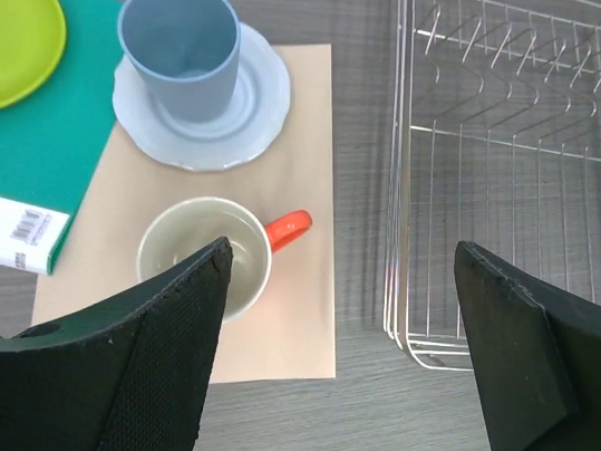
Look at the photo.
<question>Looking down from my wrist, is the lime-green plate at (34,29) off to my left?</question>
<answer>yes</answer>
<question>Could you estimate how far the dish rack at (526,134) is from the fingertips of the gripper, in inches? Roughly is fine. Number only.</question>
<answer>16</answer>
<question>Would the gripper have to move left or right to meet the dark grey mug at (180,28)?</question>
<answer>left</answer>
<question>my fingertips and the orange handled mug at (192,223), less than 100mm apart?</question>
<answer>no</answer>
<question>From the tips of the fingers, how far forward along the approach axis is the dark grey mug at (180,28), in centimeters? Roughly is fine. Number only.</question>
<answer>23</answer>
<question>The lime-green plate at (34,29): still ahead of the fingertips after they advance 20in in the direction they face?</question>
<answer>no</answer>
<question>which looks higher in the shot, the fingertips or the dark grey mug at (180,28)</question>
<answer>the dark grey mug at (180,28)</answer>
